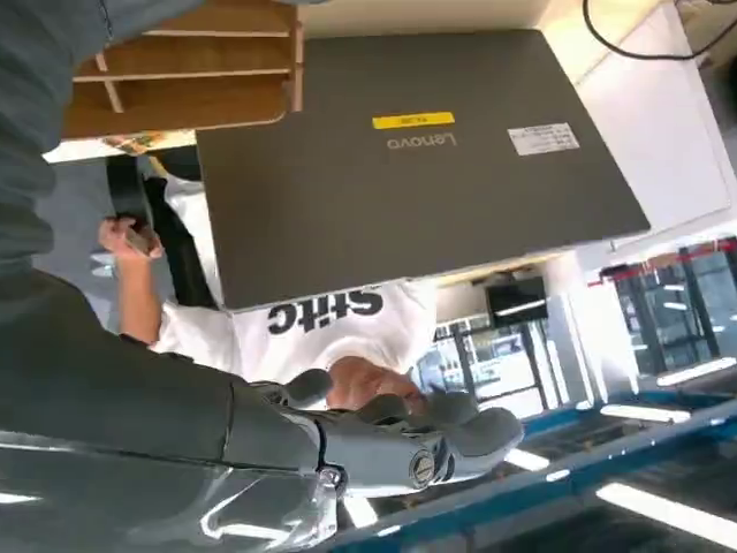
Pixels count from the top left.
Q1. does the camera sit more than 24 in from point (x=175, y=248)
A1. yes

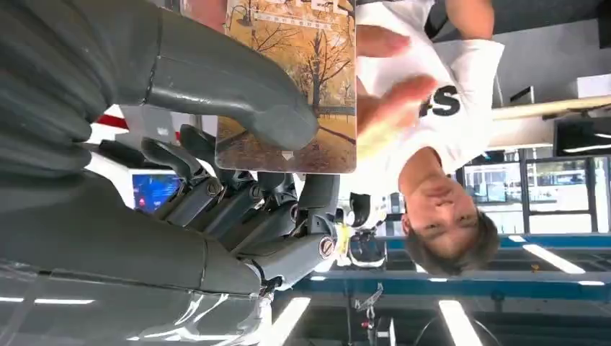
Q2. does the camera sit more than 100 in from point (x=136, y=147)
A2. no

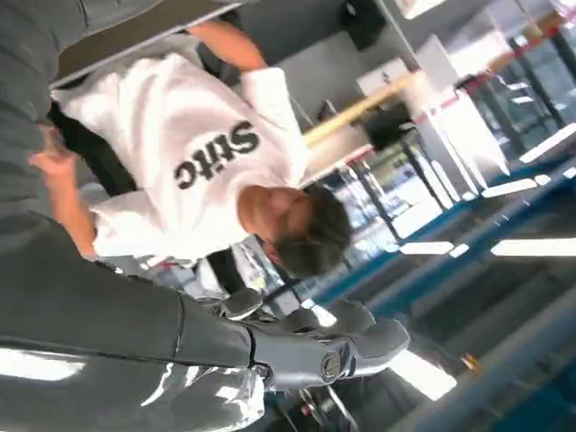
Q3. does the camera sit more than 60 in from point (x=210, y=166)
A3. no

